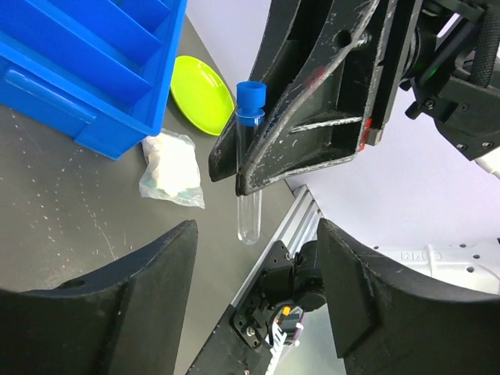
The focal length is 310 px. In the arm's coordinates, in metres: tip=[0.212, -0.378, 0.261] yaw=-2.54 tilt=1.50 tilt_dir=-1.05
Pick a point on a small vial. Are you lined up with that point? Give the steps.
Small vial: pixel (251, 93)
Spot straight below the gripper: (61, 304)
Offset right in the image: about -0.041 m (measured in the arm's xy plane; from this camera angle, the point appears right of the landing spot)
Offset up in the image: about 0.033 m
Image right, in the arm's axes = (cos(yaw), sin(yaw)) = (cos(-2.54), sin(-2.54)) = (-0.824, -0.566)
Image up, in the arm's axes = (-sin(yaw), cos(yaw)) = (0.566, -0.824)
Move = offset right * image right + offset up * image up = -0.041 * (-0.824, -0.566) + 0.033 * (0.566, -0.824) = (0.052, -0.004) m
Goal = tip + move = (0.212, -0.378) + (0.052, -0.004) = (0.264, -0.382) m
Length of the move = sqrt(0.052^2 + (-0.004)^2) = 0.052 m
Lined up (within 0.02 m)? 0.052 >= 0.02, so no
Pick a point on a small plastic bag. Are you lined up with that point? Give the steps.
Small plastic bag: pixel (170, 177)
Spot straight below the gripper: (61, 304)
Offset right in the image: about 0.070 m
Offset up in the image: about 0.173 m
Image right, in the arm's axes = (cos(yaw), sin(yaw)) = (cos(-2.54), sin(-2.54)) = (-0.824, -0.566)
Image up, in the arm's axes = (-sin(yaw), cos(yaw)) = (0.566, -0.824)
Move = offset right * image right + offset up * image up = 0.070 * (-0.824, -0.566) + 0.173 * (0.566, -0.824) = (0.040, -0.182) m
Goal = tip + move = (0.212, -0.378) + (0.040, -0.182) = (0.252, -0.560) m
Length of the move = sqrt(0.040^2 + (-0.182)^2) = 0.186 m
Lined up (within 0.02 m)? 0.186 >= 0.02, so no
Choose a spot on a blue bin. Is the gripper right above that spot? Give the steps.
Blue bin: pixel (87, 64)
Spot straight below the gripper: (61, 304)
Offset right in the image: about -0.075 m (measured in the arm's xy plane; from this camera angle, the point appears right of the landing spot)
Offset up in the image: about 0.246 m
Image right, in the arm's axes = (cos(yaw), sin(yaw)) = (cos(-2.54), sin(-2.54)) = (-0.824, -0.566)
Image up, in the arm's axes = (-sin(yaw), cos(yaw)) = (0.566, -0.824)
Move = offset right * image right + offset up * image up = -0.075 * (-0.824, -0.566) + 0.246 * (0.566, -0.824) = (0.201, -0.160) m
Goal = tip + move = (0.212, -0.378) + (0.201, -0.160) = (0.413, -0.538) m
Length of the move = sqrt(0.201^2 + (-0.160)^2) = 0.257 m
Lined up (within 0.02 m)? 0.257 >= 0.02, so no
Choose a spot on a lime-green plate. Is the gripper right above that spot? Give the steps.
Lime-green plate: pixel (201, 95)
Spot straight below the gripper: (61, 304)
Offset right in the image: about 0.101 m
Offset up in the image: about 0.373 m
Image right, in the arm's axes = (cos(yaw), sin(yaw)) = (cos(-2.54), sin(-2.54)) = (-0.824, -0.566)
Image up, in the arm's axes = (-sin(yaw), cos(yaw)) = (0.566, -0.824)
Move = offset right * image right + offset up * image up = 0.101 * (-0.824, -0.566) + 0.373 * (0.566, -0.824) = (0.128, -0.365) m
Goal = tip + move = (0.212, -0.378) + (0.128, -0.365) = (0.340, -0.743) m
Length of the move = sqrt(0.128^2 + (-0.365)^2) = 0.387 m
Lined up (within 0.02 m)? 0.387 >= 0.02, so no
